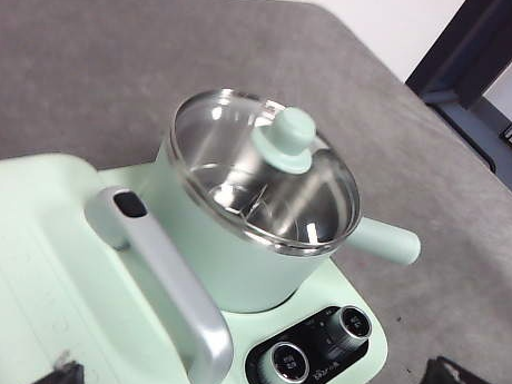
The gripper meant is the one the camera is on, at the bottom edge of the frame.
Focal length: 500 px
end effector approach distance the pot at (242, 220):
8.1 inches.
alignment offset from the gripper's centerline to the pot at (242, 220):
0.4 inches to the left, 0.9 inches down.
